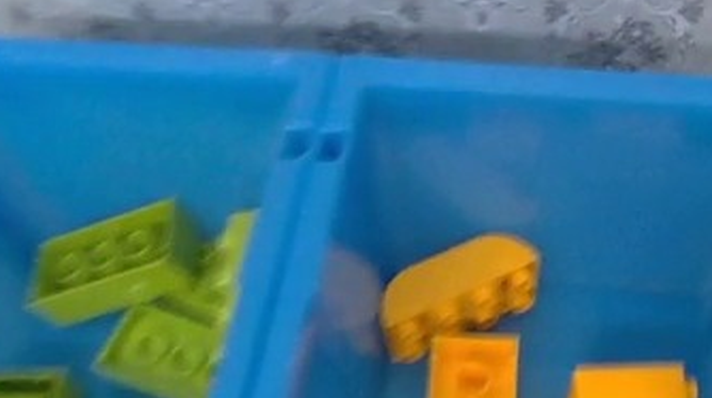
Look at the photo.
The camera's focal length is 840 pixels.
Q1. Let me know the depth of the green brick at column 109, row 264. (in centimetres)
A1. 32.9

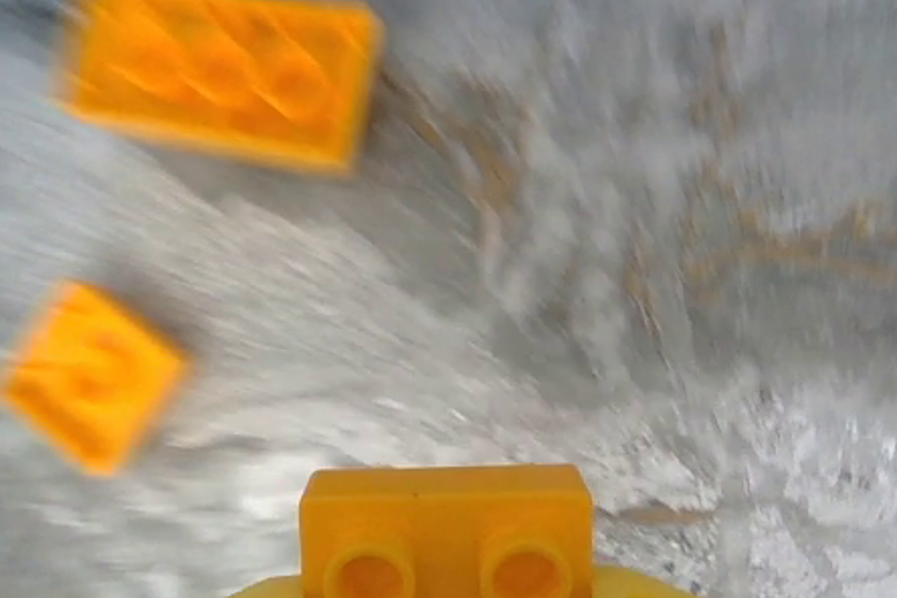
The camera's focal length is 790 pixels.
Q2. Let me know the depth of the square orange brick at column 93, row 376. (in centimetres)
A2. 17.5

